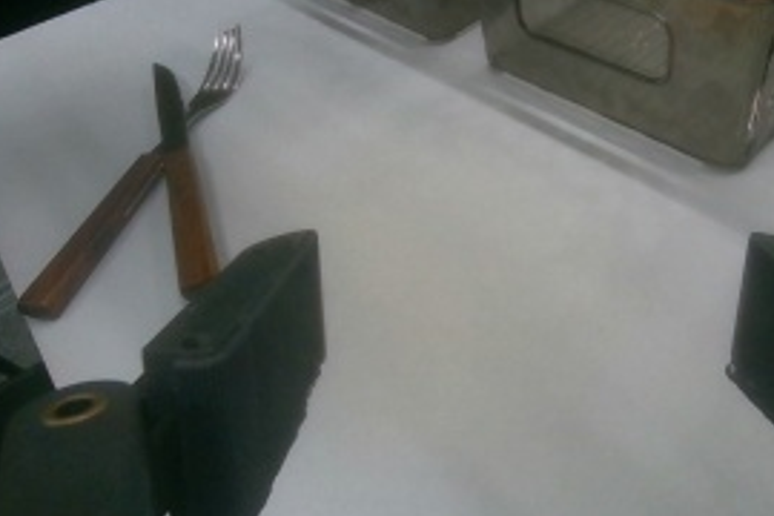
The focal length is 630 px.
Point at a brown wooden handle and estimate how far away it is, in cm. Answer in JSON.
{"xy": [53, 290], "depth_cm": 25.4}
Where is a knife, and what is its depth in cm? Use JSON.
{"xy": [187, 207], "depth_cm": 27.7}
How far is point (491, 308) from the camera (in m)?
0.226
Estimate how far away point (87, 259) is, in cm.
26.8
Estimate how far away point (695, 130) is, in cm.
25.3
